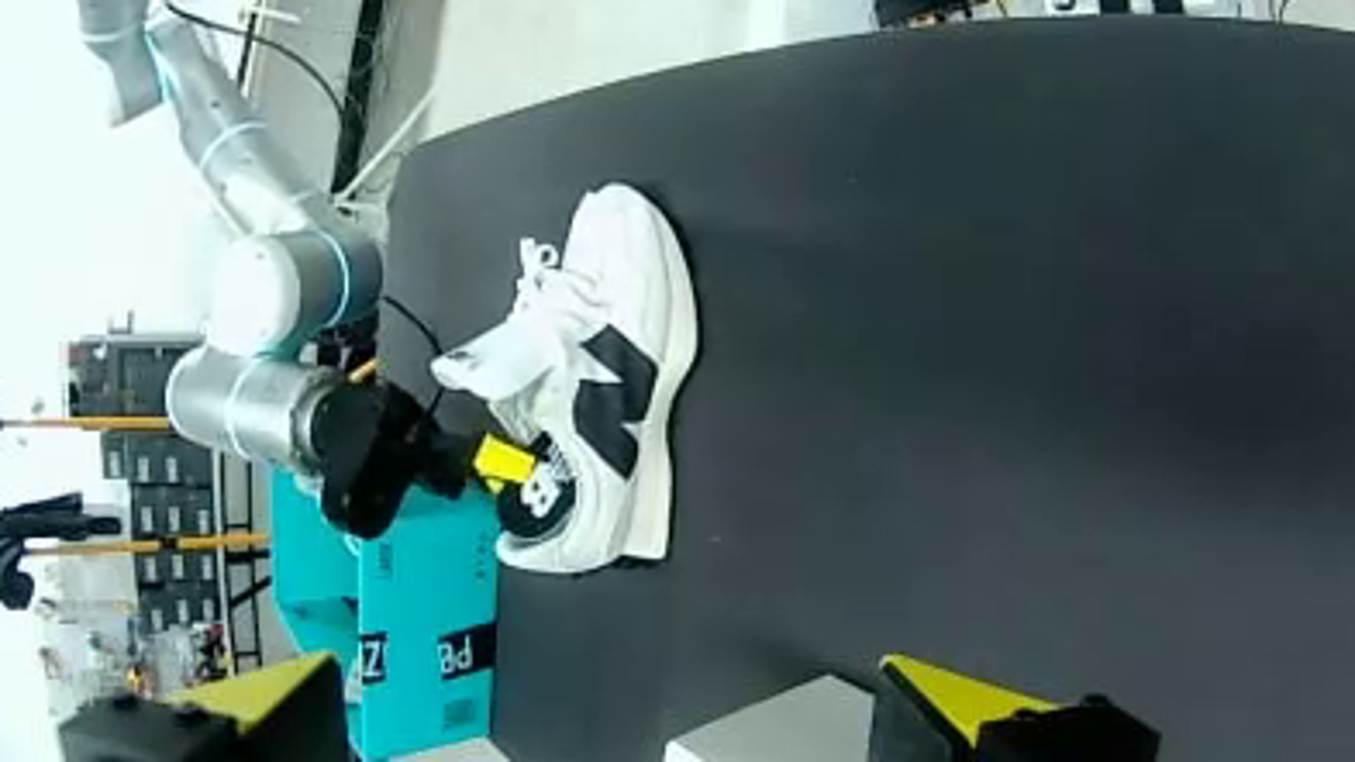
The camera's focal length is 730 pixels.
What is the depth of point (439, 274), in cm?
84.7
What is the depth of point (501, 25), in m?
2.29
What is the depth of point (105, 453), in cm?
259.5
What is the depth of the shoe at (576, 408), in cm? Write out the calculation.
Actual size ≈ 23.8 cm
Opposite edges: (545, 244), (606, 563)
Size in pixels = √((606 − 545)² + (563 − 244)²) = 325 px
Depth = focal length × actual size ÷ size in pixels = 730 × 23.8 ÷ 325 = 53.5 cm
